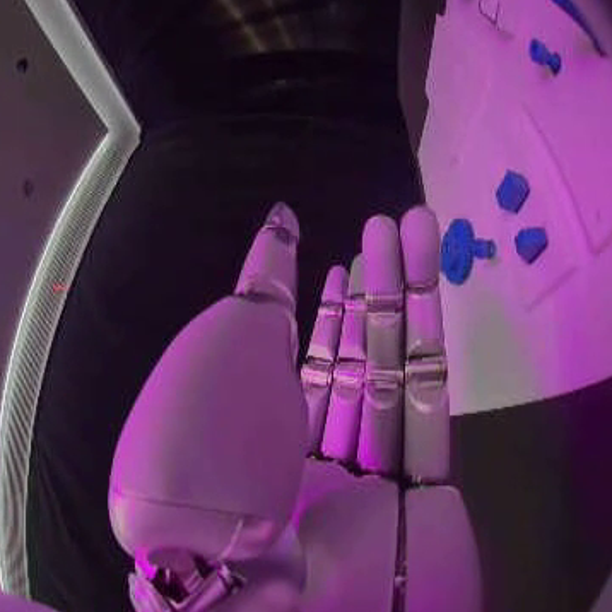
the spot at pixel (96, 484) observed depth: 23 inches
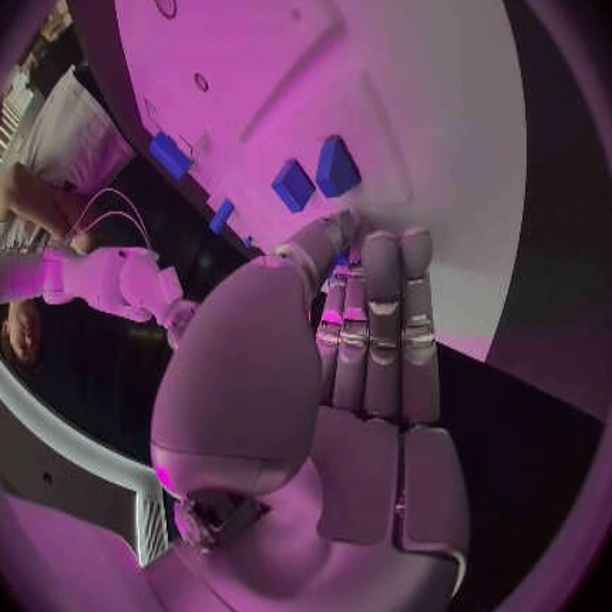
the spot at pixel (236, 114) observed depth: 4 inches
